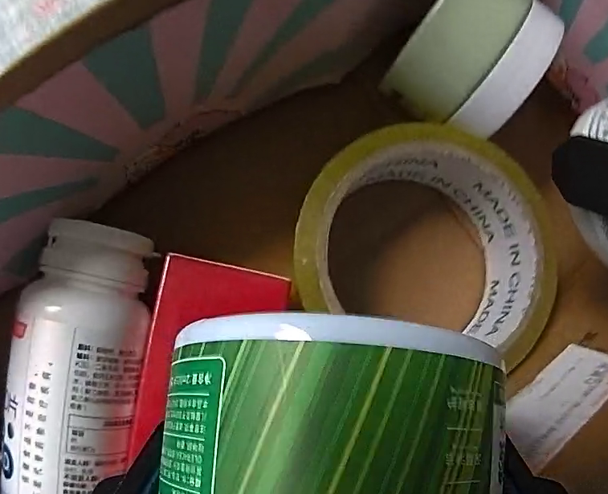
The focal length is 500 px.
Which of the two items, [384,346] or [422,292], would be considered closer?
[384,346]

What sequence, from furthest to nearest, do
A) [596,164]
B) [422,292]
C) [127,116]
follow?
[422,292] → [127,116] → [596,164]

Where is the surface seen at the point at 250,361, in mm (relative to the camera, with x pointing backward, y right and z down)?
(-74, -8, 17)

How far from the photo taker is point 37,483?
12.6cm

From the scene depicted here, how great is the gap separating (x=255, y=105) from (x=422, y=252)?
0.090 m

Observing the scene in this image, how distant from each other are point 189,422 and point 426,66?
0.135 metres

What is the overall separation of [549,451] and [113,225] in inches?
6.72

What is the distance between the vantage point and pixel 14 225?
0.141 meters

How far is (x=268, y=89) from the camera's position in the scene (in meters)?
0.181

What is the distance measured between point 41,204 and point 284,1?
0.098 meters

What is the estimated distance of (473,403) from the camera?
75mm

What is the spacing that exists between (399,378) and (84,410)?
108 mm

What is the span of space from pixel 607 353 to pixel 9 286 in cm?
21.9

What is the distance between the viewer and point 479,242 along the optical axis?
0.204 meters

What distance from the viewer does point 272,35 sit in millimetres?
148

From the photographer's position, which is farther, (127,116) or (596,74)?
(596,74)

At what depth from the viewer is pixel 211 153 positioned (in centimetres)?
19.1

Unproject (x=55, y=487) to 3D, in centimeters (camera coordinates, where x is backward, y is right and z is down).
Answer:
(-12.7, -8.0, 7.3)

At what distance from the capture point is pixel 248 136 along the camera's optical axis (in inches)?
7.65

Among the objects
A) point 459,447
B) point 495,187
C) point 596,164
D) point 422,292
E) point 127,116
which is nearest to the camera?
point 459,447

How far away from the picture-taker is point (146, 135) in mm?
158

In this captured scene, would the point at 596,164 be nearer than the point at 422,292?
Yes

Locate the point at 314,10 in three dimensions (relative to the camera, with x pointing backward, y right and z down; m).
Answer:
(-0.146, 0.002, -0.076)
